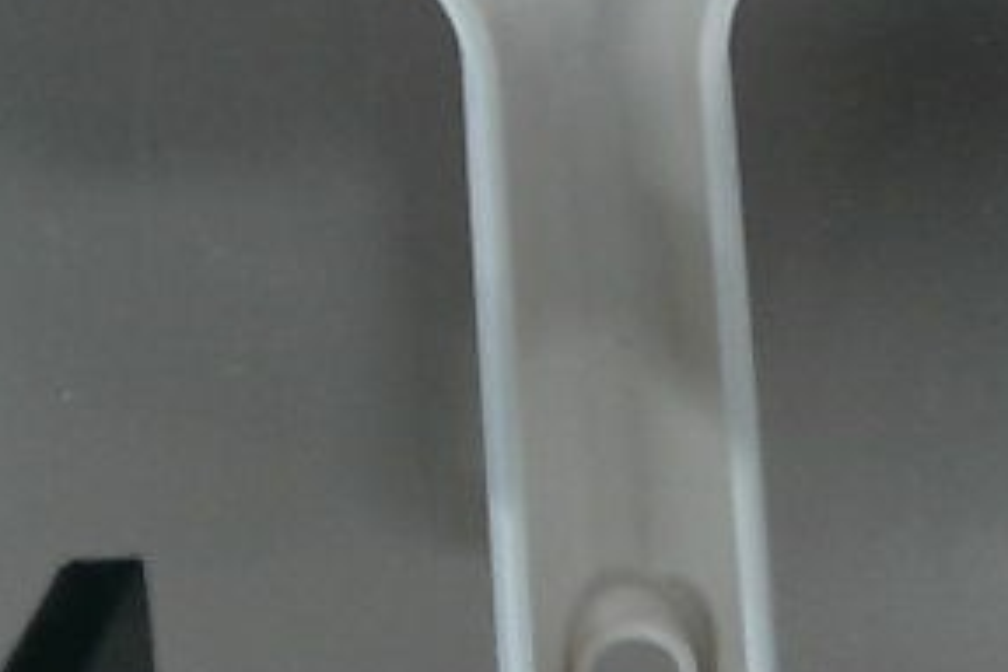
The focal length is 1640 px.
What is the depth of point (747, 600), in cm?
17.9
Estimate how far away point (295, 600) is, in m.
0.272
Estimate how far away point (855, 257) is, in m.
0.260
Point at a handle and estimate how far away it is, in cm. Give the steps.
Position in the image: (589, 8)
Edges: (488, 468), (754, 454)
Size in pixels = sqrt((754 - 488)**2 + (468 - 454)**2) = 266 px
Actual size ~ 2.9 cm
Depth = focal length * actual size / size in pixels = 1640 * 2.9 / 266 = 17.9 cm
